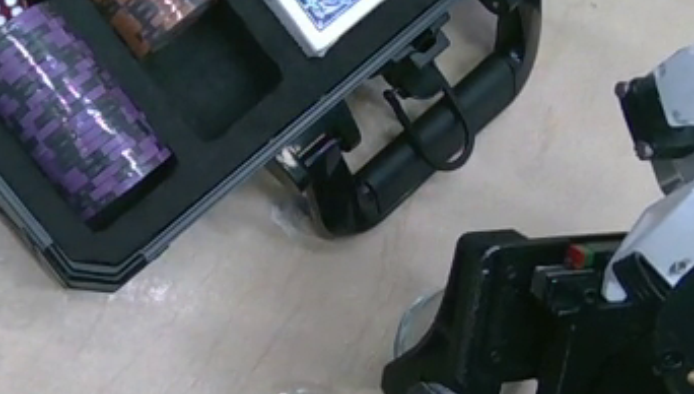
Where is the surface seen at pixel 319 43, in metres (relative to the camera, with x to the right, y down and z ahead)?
(-0.012, -0.056, 0.328)

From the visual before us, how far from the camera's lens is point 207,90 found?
32.7cm

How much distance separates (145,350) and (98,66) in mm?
120

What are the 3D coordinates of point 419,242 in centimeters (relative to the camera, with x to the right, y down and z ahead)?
(3.0, 2.1, 40.6)

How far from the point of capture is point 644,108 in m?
0.28

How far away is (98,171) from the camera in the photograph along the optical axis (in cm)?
28.2

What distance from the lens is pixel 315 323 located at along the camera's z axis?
15.01 inches

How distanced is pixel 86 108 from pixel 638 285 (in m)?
0.18

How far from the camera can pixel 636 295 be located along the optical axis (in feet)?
0.93

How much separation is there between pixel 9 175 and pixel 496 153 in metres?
0.23

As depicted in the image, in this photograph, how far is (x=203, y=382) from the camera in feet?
1.17

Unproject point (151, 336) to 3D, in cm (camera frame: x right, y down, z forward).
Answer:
(-8.1, 5.7, 35.0)

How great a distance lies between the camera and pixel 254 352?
0.37m

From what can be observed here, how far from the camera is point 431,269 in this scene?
408 mm

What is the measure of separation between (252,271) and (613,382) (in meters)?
0.15

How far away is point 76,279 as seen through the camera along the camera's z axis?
0.29 metres
